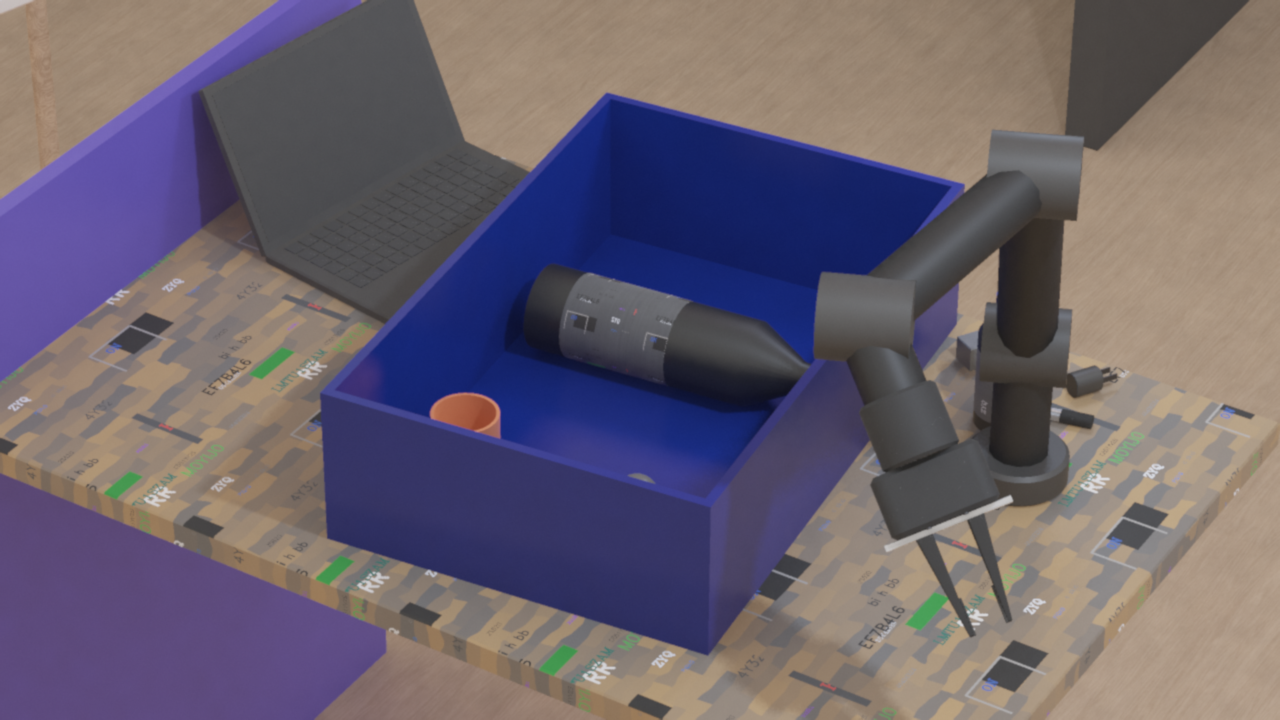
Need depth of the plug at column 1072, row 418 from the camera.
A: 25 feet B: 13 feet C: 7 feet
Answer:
B
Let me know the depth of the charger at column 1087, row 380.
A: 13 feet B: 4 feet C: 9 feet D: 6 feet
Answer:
A
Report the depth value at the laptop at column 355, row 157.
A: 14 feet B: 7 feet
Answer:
A
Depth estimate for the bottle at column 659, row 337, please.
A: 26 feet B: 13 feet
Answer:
B
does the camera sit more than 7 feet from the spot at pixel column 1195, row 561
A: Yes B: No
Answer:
A
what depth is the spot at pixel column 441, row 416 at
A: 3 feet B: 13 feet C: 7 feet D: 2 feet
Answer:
B
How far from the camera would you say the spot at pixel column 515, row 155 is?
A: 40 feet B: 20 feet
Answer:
B
